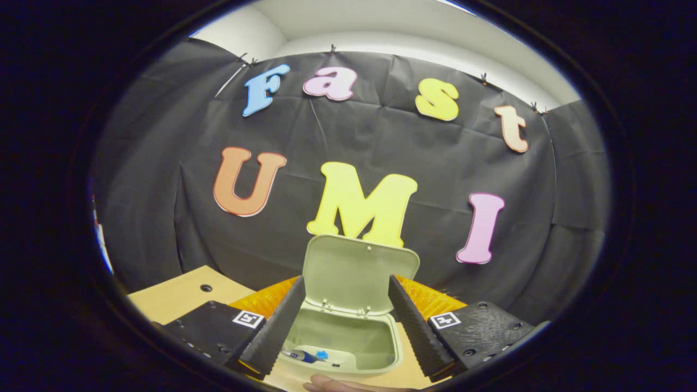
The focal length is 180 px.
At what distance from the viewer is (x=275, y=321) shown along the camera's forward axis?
6.7 centimetres

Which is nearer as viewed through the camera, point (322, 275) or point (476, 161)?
point (322, 275)

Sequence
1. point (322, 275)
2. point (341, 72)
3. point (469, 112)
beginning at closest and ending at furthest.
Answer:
point (322, 275), point (469, 112), point (341, 72)

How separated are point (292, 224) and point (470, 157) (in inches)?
28.46

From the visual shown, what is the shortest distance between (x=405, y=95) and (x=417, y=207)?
0.511m

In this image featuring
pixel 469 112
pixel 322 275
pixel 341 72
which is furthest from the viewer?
pixel 341 72

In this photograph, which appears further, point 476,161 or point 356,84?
point 356,84

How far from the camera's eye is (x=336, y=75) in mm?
576

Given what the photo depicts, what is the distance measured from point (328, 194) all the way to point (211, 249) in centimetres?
63.2

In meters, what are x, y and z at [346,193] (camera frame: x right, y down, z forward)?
(-0.015, -0.031, 0.587)

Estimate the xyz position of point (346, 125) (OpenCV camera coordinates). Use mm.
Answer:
(-14, -323, 595)

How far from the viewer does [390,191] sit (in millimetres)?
575

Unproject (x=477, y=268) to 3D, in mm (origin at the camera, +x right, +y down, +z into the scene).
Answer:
(486, 289, 487)

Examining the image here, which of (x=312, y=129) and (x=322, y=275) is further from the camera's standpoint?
(x=312, y=129)

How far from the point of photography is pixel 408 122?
568 mm

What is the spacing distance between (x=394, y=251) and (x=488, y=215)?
1.605 ft

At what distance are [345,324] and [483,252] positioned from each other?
54.3 cm

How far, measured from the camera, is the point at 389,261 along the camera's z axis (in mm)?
256

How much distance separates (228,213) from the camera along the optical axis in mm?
575

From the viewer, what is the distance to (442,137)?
54.9 centimetres

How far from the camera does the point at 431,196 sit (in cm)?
55.3

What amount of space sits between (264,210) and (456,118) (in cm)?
85.2

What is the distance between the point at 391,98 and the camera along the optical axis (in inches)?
22.19
